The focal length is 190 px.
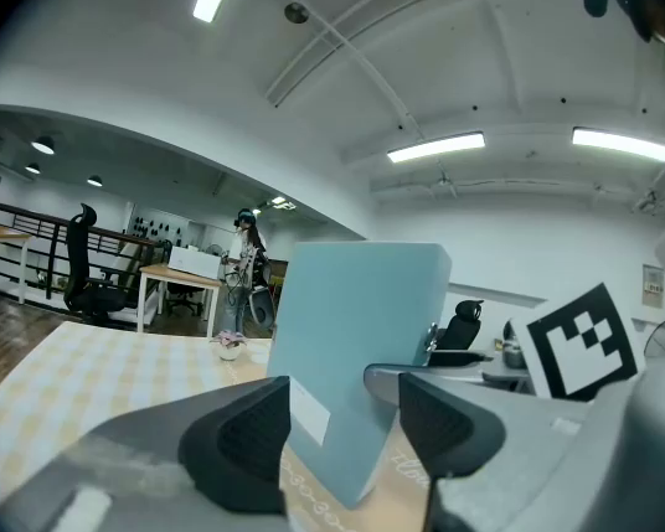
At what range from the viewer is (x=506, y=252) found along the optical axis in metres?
2.079

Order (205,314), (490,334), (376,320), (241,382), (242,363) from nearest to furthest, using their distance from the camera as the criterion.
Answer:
(376,320) < (241,382) < (242,363) < (490,334) < (205,314)

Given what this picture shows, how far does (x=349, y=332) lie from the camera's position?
0.585 ft

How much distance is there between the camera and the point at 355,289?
18.6 centimetres

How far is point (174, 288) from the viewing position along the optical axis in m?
2.477

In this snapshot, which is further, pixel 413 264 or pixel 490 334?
pixel 490 334

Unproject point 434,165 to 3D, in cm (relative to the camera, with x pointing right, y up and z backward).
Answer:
(163.0, 166.9, -264.5)

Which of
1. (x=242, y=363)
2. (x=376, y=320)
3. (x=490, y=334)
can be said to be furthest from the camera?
(x=490, y=334)

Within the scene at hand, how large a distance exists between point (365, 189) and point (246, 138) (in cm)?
234.2

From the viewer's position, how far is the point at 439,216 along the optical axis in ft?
9.625

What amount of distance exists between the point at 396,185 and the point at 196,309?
4121mm

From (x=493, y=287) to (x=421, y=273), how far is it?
2982 mm

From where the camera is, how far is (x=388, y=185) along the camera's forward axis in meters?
3.423

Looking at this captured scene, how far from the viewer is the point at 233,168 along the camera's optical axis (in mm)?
2141

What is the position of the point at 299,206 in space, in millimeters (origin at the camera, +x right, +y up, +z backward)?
(-535, 971, -2994)

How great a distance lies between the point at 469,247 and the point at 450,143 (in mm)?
1592

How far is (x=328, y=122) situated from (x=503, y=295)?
3.665 m

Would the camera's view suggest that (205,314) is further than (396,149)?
Yes

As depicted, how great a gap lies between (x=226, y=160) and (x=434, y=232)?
3.282 m

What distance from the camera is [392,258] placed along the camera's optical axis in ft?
0.545

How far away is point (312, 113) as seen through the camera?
246.2 centimetres

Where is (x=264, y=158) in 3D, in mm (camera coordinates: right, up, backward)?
(-938, 1501, -2379)

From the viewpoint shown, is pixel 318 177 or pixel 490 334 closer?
pixel 490 334
